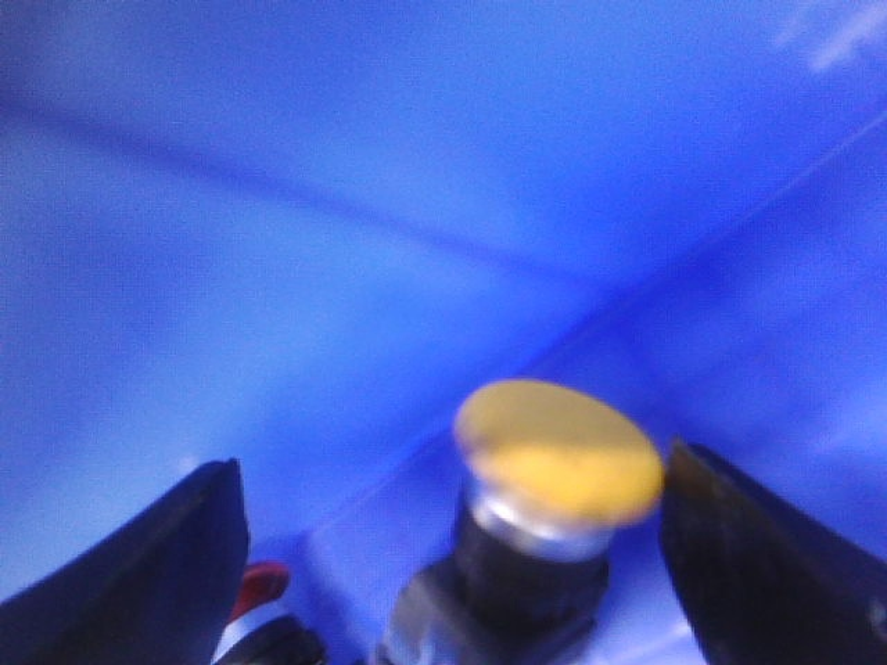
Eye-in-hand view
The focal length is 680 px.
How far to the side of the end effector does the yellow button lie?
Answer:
16 millimetres to the right or so.
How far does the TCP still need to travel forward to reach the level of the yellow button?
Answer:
About 14 millimetres.
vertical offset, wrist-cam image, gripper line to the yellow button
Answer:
Approximately 3 millimetres up.
